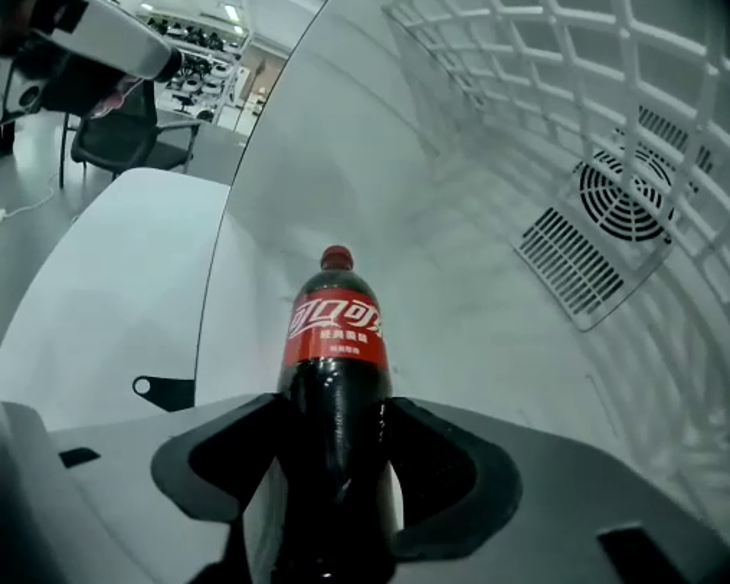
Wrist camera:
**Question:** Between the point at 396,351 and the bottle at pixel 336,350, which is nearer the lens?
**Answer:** the bottle at pixel 336,350

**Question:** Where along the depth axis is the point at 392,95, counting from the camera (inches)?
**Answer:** ~6.6 inches

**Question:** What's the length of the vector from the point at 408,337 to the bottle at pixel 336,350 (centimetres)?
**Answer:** ~15.3 centimetres

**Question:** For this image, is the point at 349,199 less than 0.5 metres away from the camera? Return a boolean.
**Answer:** true

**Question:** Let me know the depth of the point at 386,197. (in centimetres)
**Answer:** ~25.5 centimetres

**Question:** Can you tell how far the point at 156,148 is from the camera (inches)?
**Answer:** ~27.7 inches

